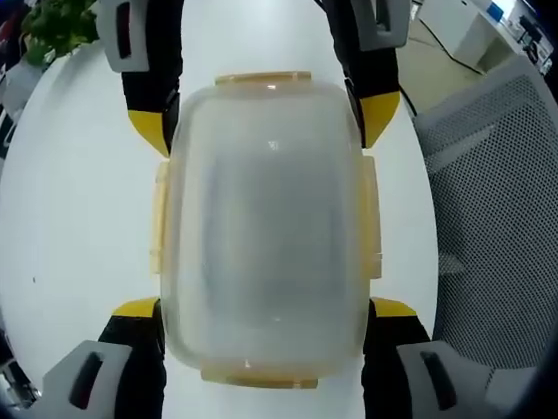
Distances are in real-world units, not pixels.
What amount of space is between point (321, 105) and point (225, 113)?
70 mm

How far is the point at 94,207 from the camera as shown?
7.10 inches

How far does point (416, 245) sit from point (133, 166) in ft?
0.959

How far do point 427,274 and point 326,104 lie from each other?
0.173 meters

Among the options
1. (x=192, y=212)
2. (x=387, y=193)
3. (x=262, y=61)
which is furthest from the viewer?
(x=262, y=61)

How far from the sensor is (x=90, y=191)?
18.4 centimetres

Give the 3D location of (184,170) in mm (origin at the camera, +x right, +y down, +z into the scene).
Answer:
(-65, -26, 134)

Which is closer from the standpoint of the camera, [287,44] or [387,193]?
[387,193]

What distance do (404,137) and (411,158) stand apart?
23mm

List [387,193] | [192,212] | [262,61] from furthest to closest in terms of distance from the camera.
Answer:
[262,61] > [387,193] > [192,212]

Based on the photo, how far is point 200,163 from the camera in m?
0.137

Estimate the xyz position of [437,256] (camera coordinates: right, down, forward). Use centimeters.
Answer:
(15.2, 4.6, 15.8)

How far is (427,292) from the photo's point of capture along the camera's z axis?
0.152m

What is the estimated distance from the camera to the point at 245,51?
8.18 inches

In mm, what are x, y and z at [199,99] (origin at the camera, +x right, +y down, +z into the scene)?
(-62, -86, 142)

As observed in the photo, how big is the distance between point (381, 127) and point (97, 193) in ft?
0.954

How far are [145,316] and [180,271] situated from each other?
0.049 meters

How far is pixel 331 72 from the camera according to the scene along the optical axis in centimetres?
19.6

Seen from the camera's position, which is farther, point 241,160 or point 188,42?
point 188,42

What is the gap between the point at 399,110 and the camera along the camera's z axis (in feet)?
0.608

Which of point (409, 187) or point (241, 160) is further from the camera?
point (409, 187)

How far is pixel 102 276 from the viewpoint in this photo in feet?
0.543

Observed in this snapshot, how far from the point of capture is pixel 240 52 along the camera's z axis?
0.682ft
